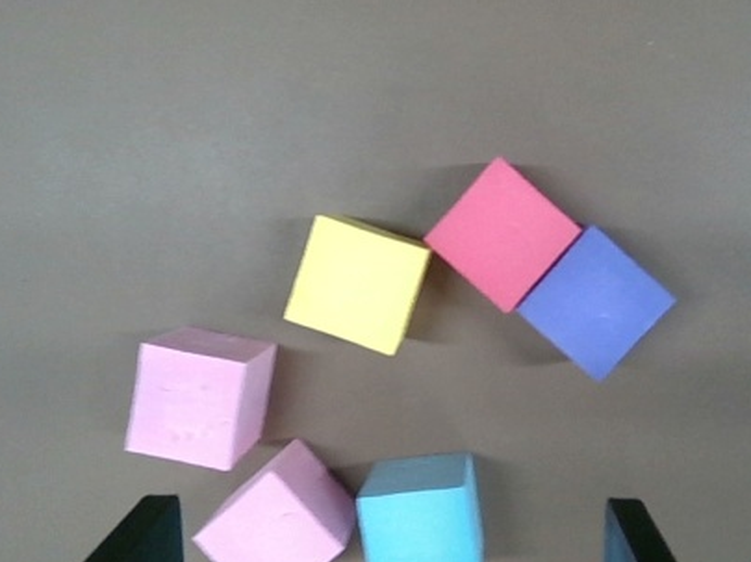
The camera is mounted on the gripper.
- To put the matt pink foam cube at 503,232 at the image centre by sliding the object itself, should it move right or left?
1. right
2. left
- 2
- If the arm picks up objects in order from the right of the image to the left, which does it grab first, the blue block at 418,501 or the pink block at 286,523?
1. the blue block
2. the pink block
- 1
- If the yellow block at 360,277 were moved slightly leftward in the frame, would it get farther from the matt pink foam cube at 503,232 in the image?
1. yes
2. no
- 1
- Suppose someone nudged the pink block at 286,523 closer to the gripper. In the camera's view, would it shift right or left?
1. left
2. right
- 2
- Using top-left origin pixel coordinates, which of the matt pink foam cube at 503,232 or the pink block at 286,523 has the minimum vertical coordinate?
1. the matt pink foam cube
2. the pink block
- 1
